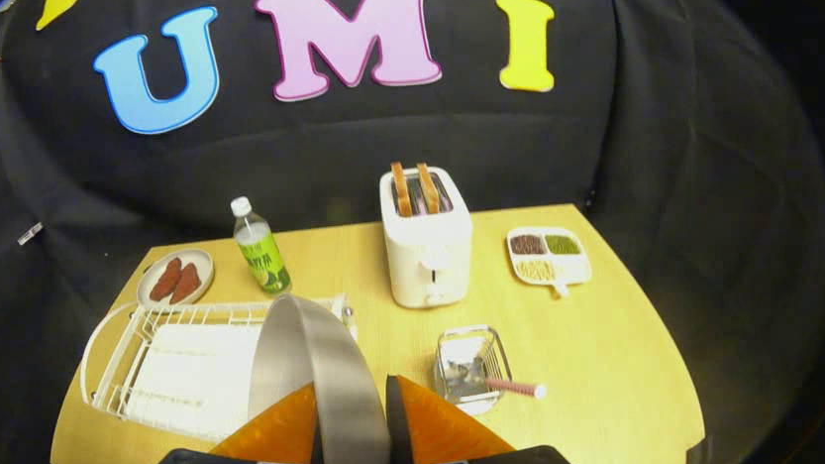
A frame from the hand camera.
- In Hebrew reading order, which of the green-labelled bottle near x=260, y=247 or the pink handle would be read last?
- The green-labelled bottle.
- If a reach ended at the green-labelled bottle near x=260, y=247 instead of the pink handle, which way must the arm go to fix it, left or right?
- Right.
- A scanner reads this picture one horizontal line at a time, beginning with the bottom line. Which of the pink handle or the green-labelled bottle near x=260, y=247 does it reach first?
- The pink handle.
